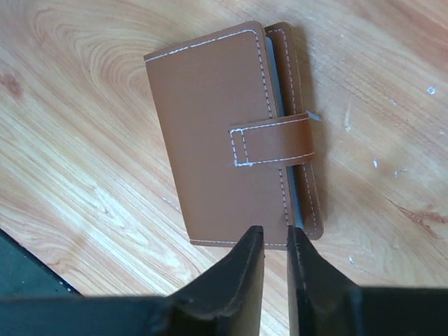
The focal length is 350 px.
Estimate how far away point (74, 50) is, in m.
0.202
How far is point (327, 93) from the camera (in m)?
0.166
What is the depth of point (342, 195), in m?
0.179
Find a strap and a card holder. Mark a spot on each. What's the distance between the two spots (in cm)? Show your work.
Strap: pixel (274, 141), depth ≈ 15.6 cm
Card holder: pixel (224, 77), depth ≈ 15.8 cm
Gap in the image plane ≈ 3.7 cm
Depth gap = 15.8 − 15.6 = 0.2 cm
Total distance = √(gap in the image plane² + depth gap²) = √(3.7² + 0.2²) = 3.7 cm
